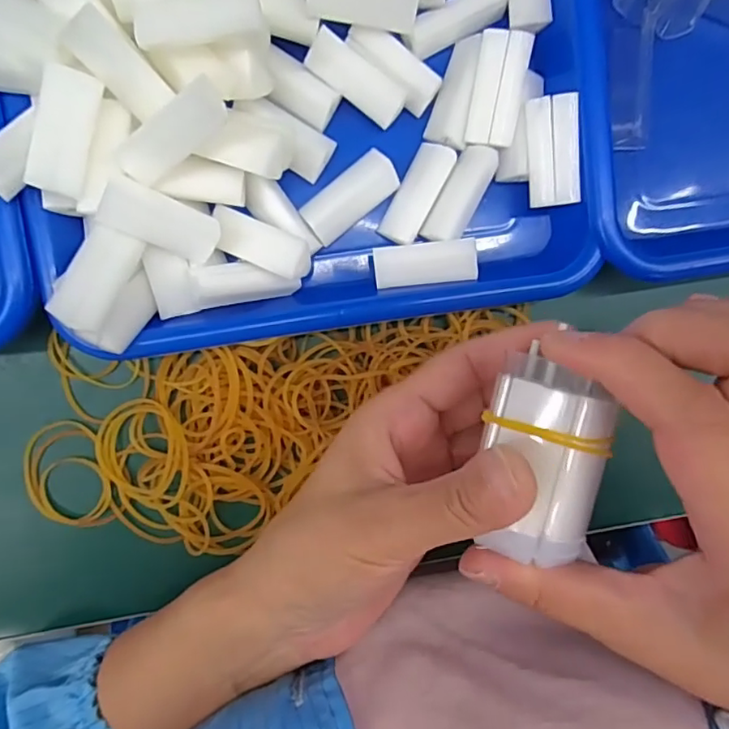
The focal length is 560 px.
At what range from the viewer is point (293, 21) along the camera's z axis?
0.762 ft

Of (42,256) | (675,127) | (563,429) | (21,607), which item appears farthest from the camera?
(21,607)

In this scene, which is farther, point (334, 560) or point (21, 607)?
point (21, 607)

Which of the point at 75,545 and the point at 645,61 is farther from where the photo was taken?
the point at 75,545

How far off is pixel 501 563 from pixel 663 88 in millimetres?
227

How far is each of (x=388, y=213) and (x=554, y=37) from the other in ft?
0.342

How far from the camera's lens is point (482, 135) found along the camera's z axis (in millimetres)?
247

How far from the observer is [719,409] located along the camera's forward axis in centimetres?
14.0

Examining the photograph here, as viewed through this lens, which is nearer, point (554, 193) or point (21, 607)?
point (554, 193)

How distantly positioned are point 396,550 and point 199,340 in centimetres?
13.2

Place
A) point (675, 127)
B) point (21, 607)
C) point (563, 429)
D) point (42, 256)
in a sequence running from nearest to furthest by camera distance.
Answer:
point (563, 429), point (42, 256), point (675, 127), point (21, 607)

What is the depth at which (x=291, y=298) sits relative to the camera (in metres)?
0.258

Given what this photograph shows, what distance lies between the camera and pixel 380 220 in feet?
0.846

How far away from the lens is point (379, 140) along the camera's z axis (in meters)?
0.257

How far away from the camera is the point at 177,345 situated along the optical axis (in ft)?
0.794

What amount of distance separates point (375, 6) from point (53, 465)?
0.846ft

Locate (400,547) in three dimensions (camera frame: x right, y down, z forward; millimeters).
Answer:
(11, 56, 168)

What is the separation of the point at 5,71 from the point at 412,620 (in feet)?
0.888

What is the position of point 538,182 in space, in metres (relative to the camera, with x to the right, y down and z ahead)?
(0.076, -0.080, 0.246)

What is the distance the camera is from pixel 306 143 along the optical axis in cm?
24.2

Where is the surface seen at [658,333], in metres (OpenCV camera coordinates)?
(0.080, -0.008, 0.153)

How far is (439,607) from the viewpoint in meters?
0.242
